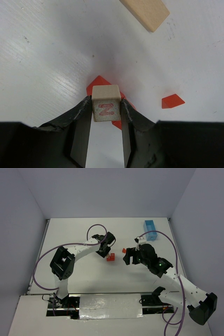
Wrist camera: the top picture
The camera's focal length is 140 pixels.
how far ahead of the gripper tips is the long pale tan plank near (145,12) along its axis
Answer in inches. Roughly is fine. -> Looks like 3 inches.
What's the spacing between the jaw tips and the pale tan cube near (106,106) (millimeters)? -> It's 11 millimeters.
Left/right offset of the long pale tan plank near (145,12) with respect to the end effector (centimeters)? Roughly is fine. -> For the long pale tan plank near (145,12): 4 centimeters to the right.
